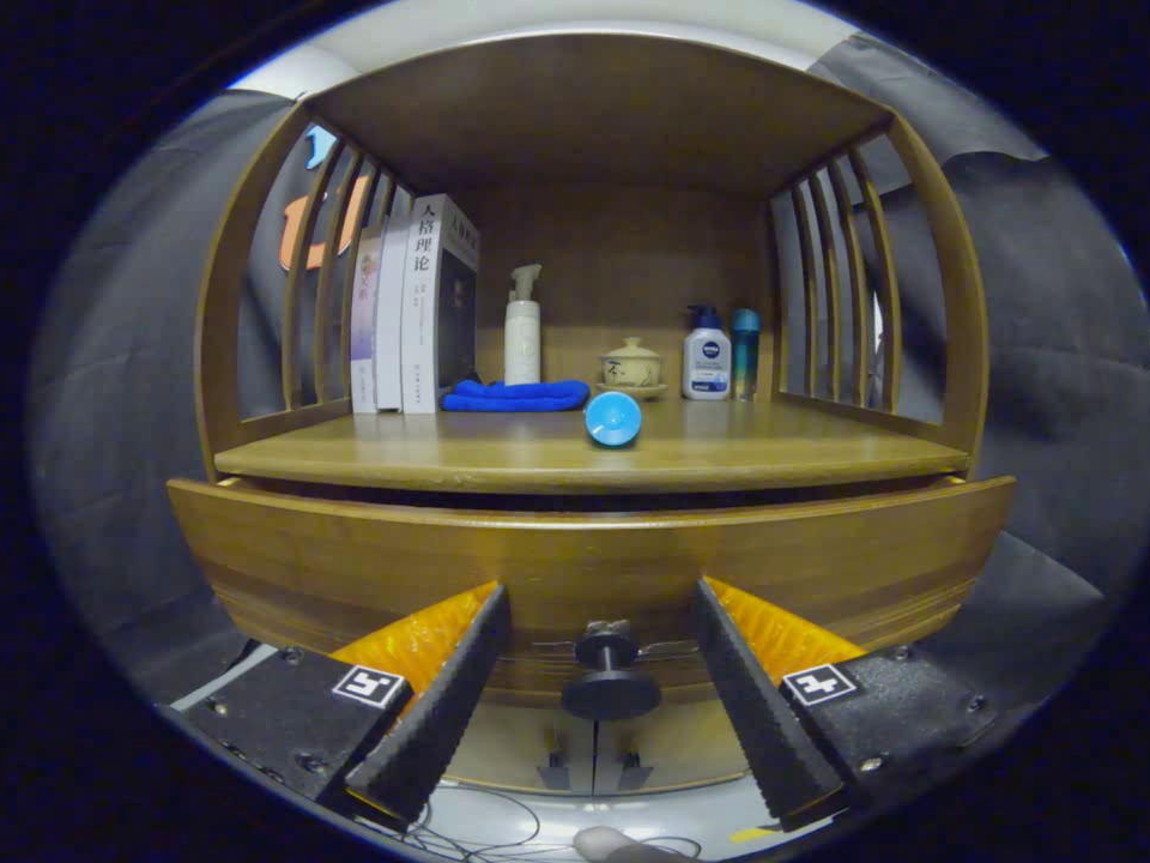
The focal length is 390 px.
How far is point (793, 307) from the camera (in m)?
0.45
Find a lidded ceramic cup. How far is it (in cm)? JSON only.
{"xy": [631, 362], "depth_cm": 45.0}
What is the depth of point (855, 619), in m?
0.15
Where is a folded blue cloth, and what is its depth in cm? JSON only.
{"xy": [516, 396], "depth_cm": 38.5}
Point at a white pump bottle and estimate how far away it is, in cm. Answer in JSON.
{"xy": [522, 330], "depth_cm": 47.7}
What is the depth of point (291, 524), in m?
0.13
